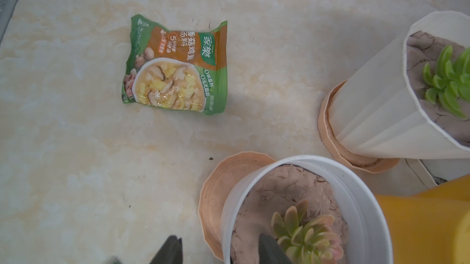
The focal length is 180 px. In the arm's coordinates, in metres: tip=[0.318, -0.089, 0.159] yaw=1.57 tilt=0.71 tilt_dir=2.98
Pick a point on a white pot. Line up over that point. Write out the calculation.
White pot: at (381, 124)
Going straight down, the gripper lands at: (199, 206)
Offset right in the picture: about 0.175 m
Offset up in the picture: about 0.080 m
Picture right, in the arm's axes = (cos(yaw), sin(yaw)) = (cos(1.57), sin(1.57)) = (0.001, 1.000)
Picture up, in the arm's axes = (-sin(yaw), cos(yaw)) = (-1.000, 0.001)
Move = offset right * picture right + offset up * picture up = 0.175 * (0.001, 1.000) + 0.080 * (-1.000, 0.001) = (-0.080, 0.175) m
Goal = tip + move = (0.318, -0.089) + (-0.080, 0.175) = (0.238, 0.086) m
Distance to move = sqrt((-0.080)^2 + 0.175^2) = 0.192 m
Lined up before the move (within 0.02 m)? 0.192 >= 0.02, so no
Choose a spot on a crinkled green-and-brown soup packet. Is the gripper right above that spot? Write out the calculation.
Crinkled green-and-brown soup packet: at (175, 77)
Going straight down, the gripper lands at: (199, 206)
Offset right in the picture: about -0.037 m
Offset up in the picture: about 0.163 m
Picture right, in the arm's axes = (cos(yaw), sin(yaw)) = (cos(1.57), sin(1.57)) = (0.001, 1.000)
Picture up, in the arm's axes = (-sin(yaw), cos(yaw)) = (-1.000, 0.001)
Move = offset right * picture right + offset up * picture up = -0.037 * (0.001, 1.000) + 0.163 * (-1.000, 0.001) = (-0.163, -0.037) m
Goal = tip + move = (0.318, -0.089) + (-0.163, -0.037) = (0.155, -0.126) m
Distance to move = sqrt((-0.163)^2 + (-0.037)^2) = 0.167 m
Lined up (within 0.02 m)? 0.167 >= 0.02, so no
